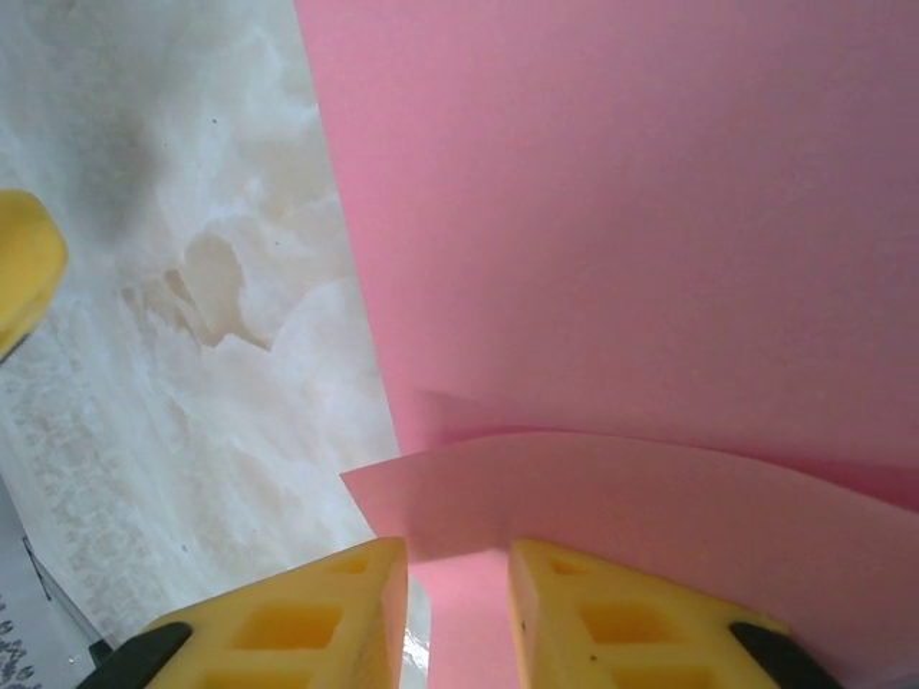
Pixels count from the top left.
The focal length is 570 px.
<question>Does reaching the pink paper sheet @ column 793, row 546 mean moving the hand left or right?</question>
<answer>right</answer>
